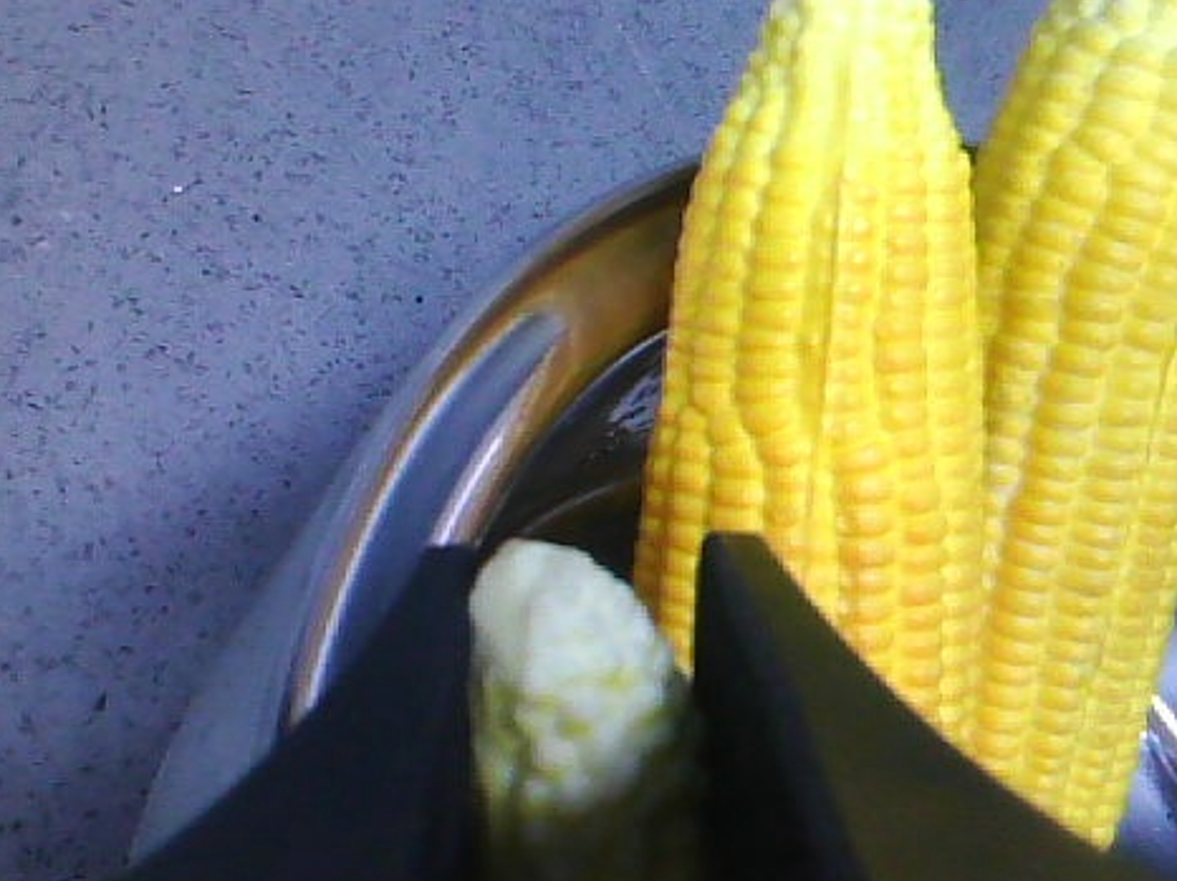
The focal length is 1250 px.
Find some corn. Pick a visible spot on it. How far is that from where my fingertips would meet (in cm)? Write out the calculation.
Where the fingertips would meet: pixel (589, 624), depth ≈ 12.0 cm
Corn: pixel (819, 402), depth ≈ 16.3 cm
Forward = object depth - fingertip depth = 16.3 - 12.0 = 4.3 cm
Right of the fingertips ≈ 3.0 cm
Down from the fingertips ≈ -1.8 cm
Straight-line distance = sqrt(forward^2 + right^2 + down^2) = sqrt(4.3^2 + 3.0^2 + (-1.8)^2) = 5.5 cm
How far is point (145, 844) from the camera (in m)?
0.186
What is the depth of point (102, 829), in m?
0.238
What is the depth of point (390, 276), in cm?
33.3
